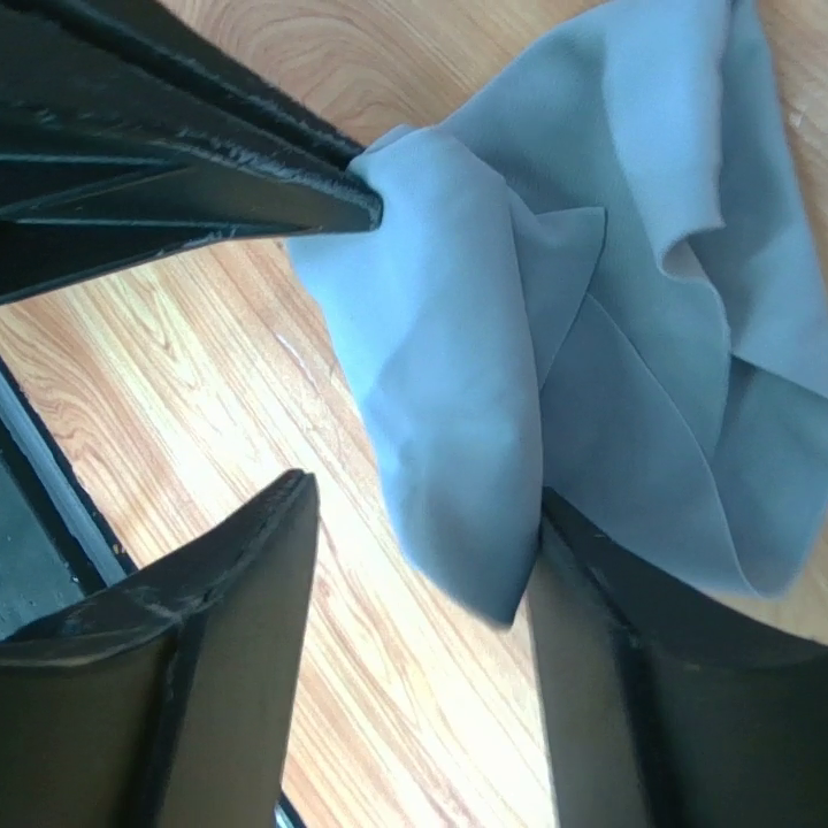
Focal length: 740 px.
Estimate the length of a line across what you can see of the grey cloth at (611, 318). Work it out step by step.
Actual span: about 8.2 cm
Edge pixels: (350, 387), (818, 265)
Span in the image = sqrt((818 - 350)^2 + (387 - 265)^2) = 484 px
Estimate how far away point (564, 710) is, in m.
0.102
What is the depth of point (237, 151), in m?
0.110
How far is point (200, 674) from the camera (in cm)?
7.7
